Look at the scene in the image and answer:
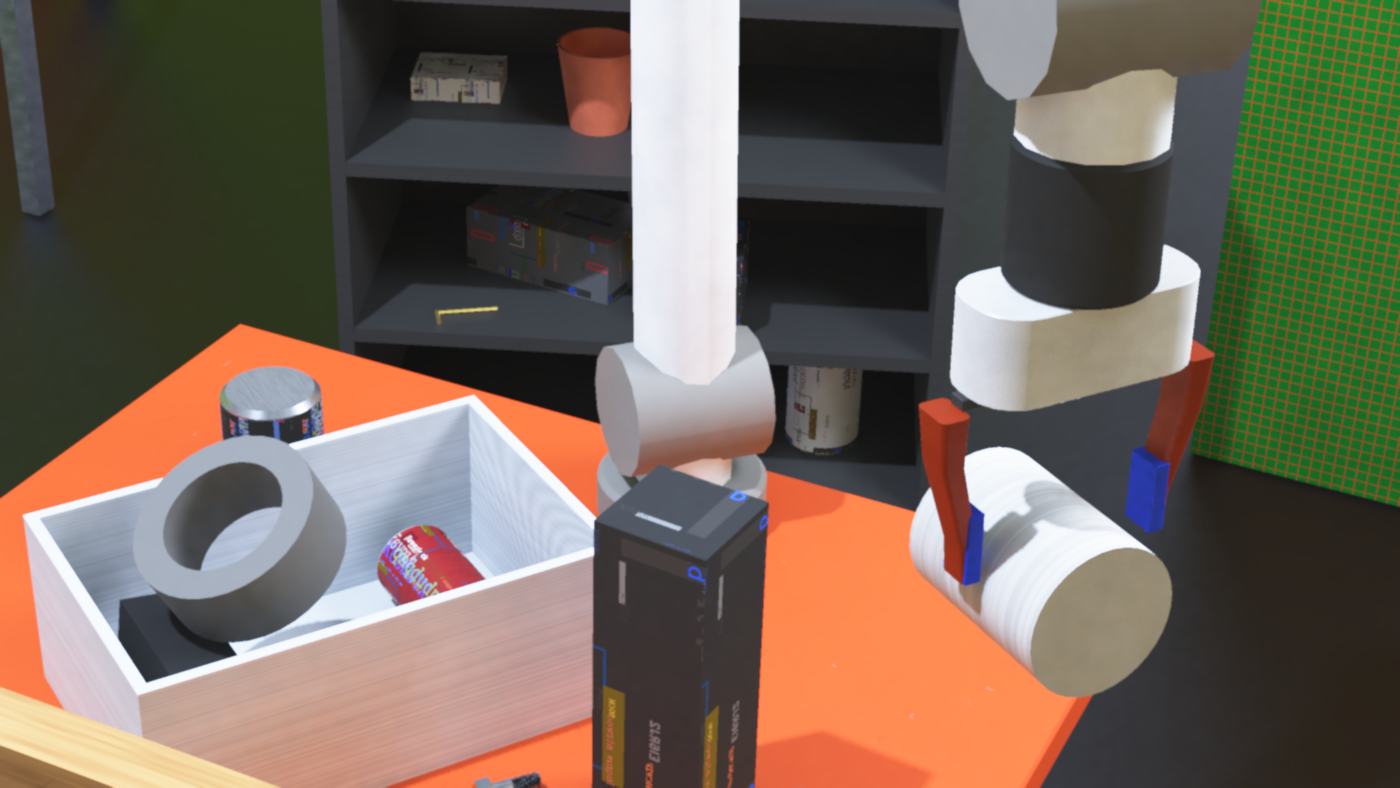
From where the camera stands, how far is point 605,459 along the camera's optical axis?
1696 mm

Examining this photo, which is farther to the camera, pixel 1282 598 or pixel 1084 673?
pixel 1282 598

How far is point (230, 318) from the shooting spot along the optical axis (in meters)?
3.210

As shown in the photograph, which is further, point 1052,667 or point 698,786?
point 698,786

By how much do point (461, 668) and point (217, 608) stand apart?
0.477ft

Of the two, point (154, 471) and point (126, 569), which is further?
point (154, 471)

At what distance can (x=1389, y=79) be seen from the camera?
104.63 inches

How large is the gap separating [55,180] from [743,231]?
1473 millimetres

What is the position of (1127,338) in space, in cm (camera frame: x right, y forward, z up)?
(19.3, 110.0, 2.5)

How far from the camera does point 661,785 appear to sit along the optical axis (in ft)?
4.478

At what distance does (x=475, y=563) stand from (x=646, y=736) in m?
0.318

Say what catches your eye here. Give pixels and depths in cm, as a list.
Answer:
- mug (1050, 577): 111.6 cm

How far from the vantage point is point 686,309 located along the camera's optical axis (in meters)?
1.591

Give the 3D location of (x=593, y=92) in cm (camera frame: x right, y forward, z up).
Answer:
(-10.3, 236.6, 29.2)

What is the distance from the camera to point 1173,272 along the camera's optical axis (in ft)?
3.655

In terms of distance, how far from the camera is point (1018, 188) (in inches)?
42.18

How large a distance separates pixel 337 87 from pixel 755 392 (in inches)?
32.03

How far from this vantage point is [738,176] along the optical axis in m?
2.327
